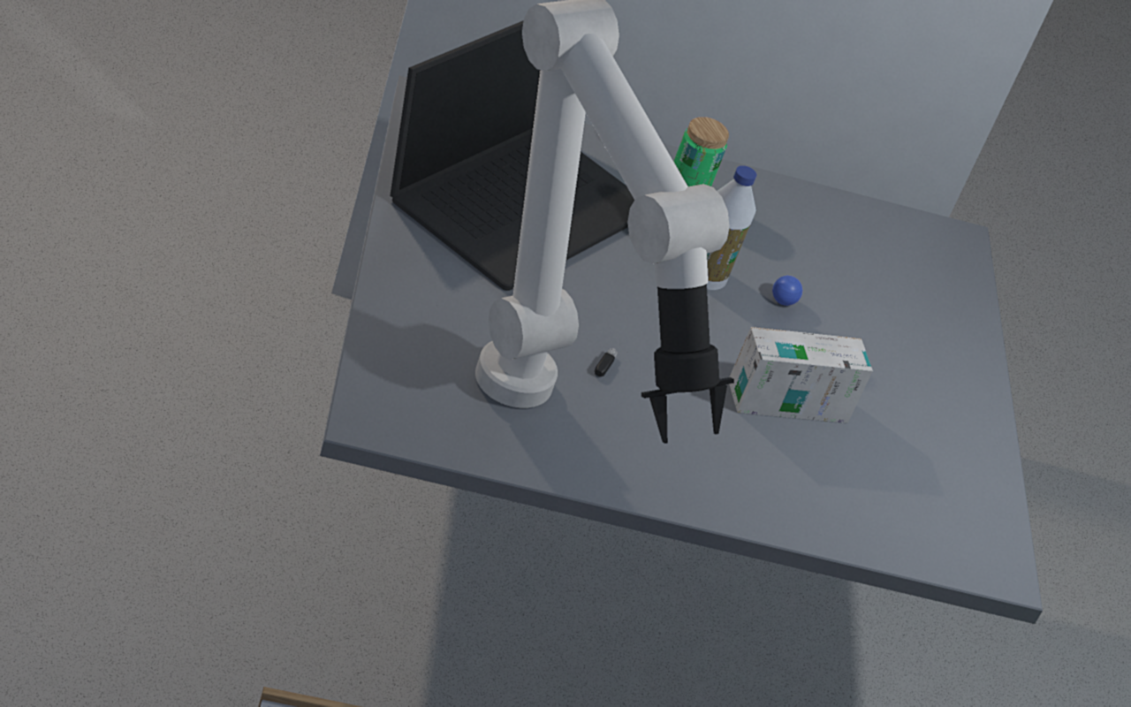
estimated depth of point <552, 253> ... 282 centimeters.
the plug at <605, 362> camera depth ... 303 centimeters.
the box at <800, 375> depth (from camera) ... 301 centimeters.
